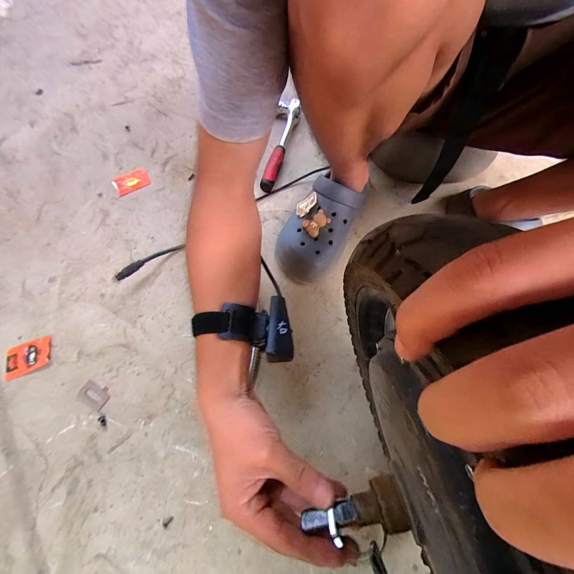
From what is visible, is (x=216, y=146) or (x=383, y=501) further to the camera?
(x=216, y=146)

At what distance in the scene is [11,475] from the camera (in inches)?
14.74

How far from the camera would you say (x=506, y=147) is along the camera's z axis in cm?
38.7

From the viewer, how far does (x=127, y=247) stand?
1.703ft

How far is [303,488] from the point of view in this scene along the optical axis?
0.209 meters

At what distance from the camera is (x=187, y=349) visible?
0.438 meters

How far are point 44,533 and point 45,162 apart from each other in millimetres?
702

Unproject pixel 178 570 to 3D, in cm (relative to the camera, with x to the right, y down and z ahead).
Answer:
(-13.2, 34.5, 33.5)

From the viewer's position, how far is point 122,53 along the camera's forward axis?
2.545 feet

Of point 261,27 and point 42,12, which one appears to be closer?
point 261,27

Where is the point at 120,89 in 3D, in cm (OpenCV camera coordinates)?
(-43.5, -51.6, 71.8)

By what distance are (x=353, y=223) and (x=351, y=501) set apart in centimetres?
42.8

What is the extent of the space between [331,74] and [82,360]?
0.502 metres

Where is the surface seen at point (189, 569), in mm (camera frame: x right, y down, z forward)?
(-119, 343, 335)

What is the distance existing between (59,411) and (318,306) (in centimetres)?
41.9

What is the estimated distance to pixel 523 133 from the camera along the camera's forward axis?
1.168 feet

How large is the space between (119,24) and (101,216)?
2.387ft

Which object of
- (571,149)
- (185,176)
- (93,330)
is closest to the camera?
(571,149)

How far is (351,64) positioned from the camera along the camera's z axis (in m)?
0.166

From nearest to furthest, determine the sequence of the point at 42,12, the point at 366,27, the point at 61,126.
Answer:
the point at 366,27 < the point at 61,126 < the point at 42,12

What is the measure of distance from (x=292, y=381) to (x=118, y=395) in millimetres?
262

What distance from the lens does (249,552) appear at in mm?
341

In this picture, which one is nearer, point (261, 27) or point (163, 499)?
point (261, 27)
